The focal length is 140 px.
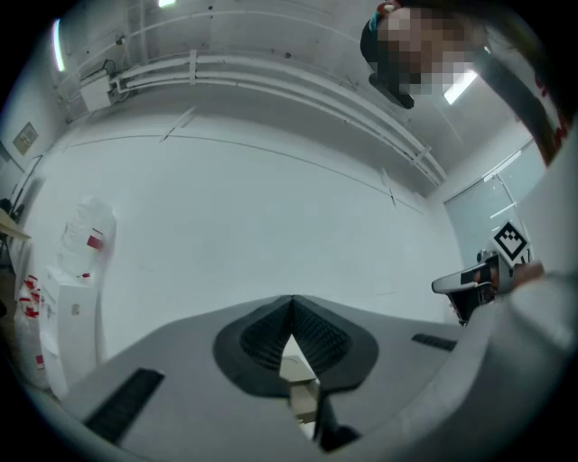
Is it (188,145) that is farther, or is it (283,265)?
(188,145)

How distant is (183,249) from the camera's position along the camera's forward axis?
1.955 ft

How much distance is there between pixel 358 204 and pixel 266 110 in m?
1.549

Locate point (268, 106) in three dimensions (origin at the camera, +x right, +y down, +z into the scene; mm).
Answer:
(-264, -1611, 1397)

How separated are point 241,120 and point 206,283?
1.539 m

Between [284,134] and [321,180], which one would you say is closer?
[321,180]

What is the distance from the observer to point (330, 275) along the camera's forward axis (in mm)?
779

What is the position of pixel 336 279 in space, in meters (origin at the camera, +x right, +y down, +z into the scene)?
(0.289, 0.303, 0.780)

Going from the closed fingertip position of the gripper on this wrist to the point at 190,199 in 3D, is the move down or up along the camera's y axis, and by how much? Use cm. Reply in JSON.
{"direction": "up", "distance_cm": 23.2}

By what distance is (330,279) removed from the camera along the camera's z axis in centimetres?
77.0

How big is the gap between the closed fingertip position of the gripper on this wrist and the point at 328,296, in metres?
0.730

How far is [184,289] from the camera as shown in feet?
1.742

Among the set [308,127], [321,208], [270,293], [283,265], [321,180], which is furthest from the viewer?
[308,127]

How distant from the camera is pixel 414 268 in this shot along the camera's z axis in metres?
1.055

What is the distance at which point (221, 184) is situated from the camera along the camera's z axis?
0.796 meters

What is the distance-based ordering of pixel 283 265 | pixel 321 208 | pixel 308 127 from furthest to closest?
pixel 308 127 → pixel 321 208 → pixel 283 265

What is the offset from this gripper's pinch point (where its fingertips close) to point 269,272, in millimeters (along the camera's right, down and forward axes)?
(-110, 168, 579)

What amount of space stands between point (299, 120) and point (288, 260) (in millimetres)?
1691

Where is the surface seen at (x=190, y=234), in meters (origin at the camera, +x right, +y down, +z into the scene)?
(-0.527, 0.024, 0.634)

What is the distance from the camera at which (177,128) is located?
86.2 centimetres

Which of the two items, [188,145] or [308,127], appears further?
[308,127]

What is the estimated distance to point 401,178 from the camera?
5.713 ft

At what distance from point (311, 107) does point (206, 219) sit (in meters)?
1.530

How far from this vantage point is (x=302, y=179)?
1.006 metres

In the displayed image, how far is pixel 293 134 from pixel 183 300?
5.451 feet

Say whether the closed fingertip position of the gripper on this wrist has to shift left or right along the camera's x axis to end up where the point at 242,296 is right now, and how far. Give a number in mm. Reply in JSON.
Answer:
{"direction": "left", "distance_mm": 234}

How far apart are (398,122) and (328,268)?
176.0 cm
